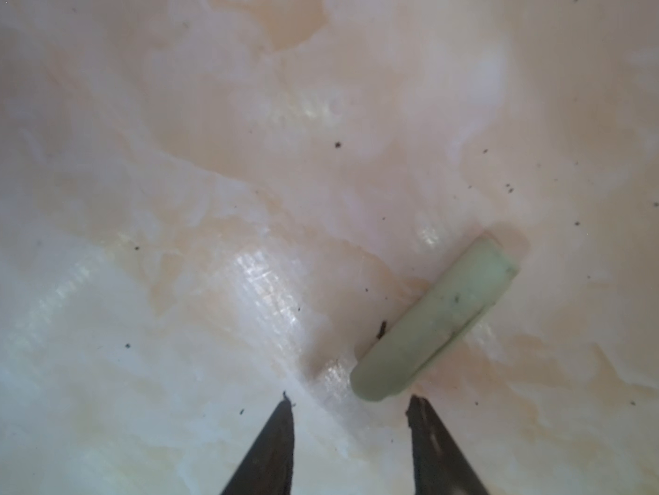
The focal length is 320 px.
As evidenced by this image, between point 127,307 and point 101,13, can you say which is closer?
point 101,13

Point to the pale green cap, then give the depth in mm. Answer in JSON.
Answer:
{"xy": [433, 319], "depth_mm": 94}

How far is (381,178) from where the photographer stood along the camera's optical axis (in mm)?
87

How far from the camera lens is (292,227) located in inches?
3.73

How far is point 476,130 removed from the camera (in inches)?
3.16

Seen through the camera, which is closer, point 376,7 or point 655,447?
point 376,7

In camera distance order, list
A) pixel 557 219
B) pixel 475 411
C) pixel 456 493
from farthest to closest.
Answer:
pixel 475 411
pixel 557 219
pixel 456 493

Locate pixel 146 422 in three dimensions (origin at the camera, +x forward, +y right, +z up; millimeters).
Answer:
(123, -67, -60)

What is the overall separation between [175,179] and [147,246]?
2.3 cm

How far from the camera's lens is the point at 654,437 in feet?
0.32

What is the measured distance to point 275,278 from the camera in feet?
0.33

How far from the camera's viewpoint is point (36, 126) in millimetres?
97

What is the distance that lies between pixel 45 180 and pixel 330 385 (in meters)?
0.11

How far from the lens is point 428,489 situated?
7.8cm

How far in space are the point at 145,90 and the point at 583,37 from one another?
0.12 meters

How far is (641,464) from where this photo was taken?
0.10m

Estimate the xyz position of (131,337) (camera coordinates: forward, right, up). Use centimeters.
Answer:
(11.4, -6.7, -2.8)

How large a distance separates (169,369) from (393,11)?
12.5cm
